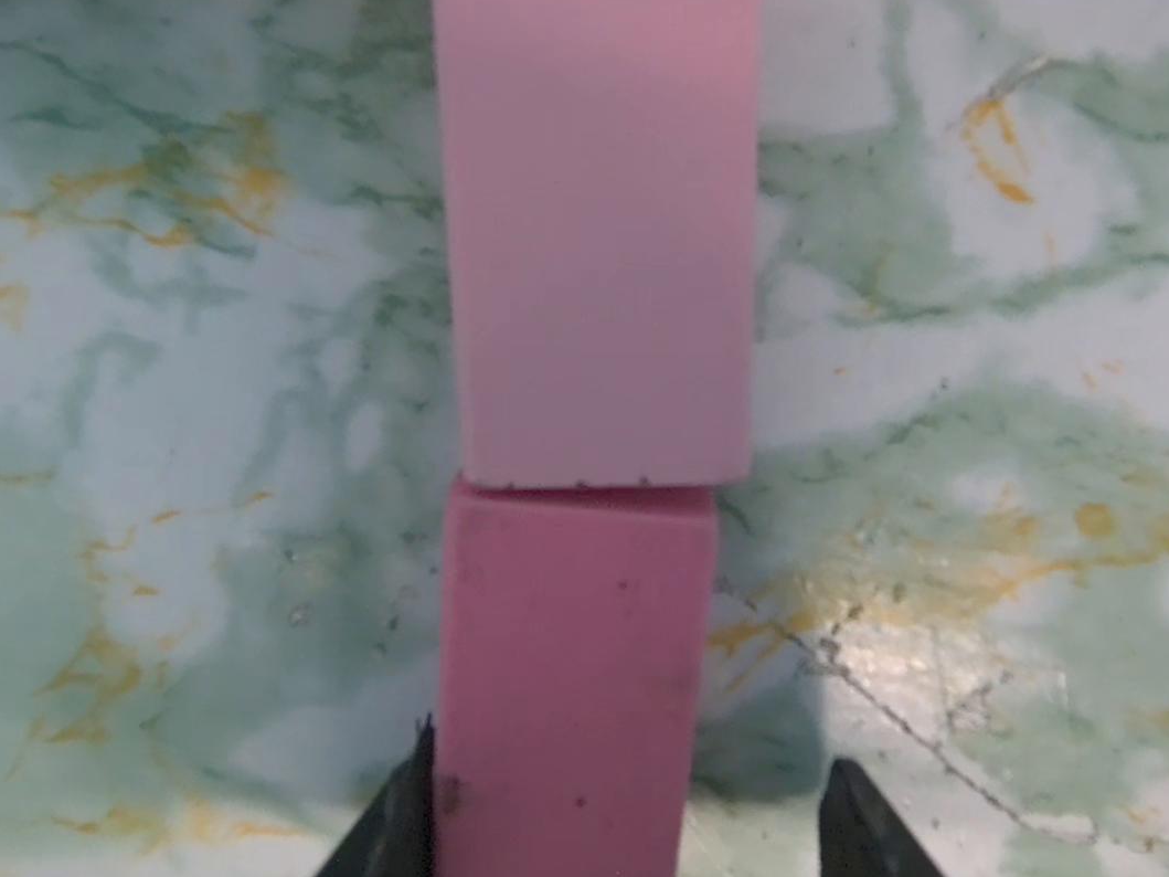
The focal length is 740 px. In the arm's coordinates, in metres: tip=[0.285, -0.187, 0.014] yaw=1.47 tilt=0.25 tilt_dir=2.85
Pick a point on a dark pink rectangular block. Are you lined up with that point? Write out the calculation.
Dark pink rectangular block: pixel (572, 742)
Spot straight below the gripper: (616, 800)
Offset right in the image ≈ -0.006 m
Offset up in the image ≈ 0.018 m
Image right, in the arm's axes = (cos(yaw), sin(yaw)) = (cos(1.47), sin(1.47)) = (0.101, 0.995)
Image up, in the arm's axes = (-sin(yaw), cos(yaw)) = (-0.995, 0.101)
Move = offset right × image right + offset up × image up = -0.006 × (0.101, 0.995) + 0.018 × (-0.995, 0.101) = (-0.019, -0.004) m
Target = tip + move = (0.285, -0.187) + (-0.019, -0.004) = (0.266, -0.191) m
Length of the move = √((-0.019)² + (-0.004)²) = 0.019 m
Lined up (within 0.02 m)? 0.019 < 0.02, so yes
